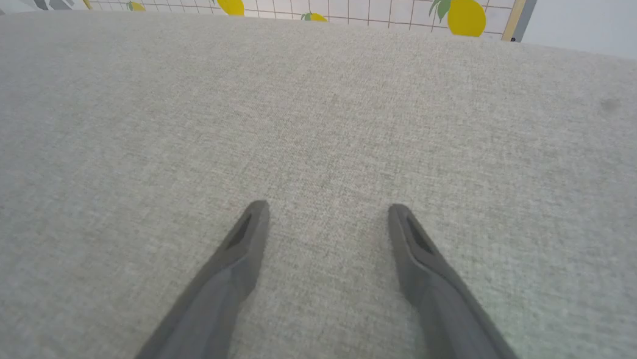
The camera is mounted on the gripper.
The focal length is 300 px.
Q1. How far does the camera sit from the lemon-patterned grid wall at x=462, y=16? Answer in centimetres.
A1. 63.1

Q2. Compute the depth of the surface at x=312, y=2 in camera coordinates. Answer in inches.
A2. 28.2

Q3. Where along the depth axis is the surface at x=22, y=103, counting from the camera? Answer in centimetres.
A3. 17.1

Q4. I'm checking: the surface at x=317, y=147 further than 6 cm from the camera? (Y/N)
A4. Y

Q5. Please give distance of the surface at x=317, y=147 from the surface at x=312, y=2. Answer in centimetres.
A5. 71.4

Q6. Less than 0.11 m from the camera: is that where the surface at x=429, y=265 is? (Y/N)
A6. Y

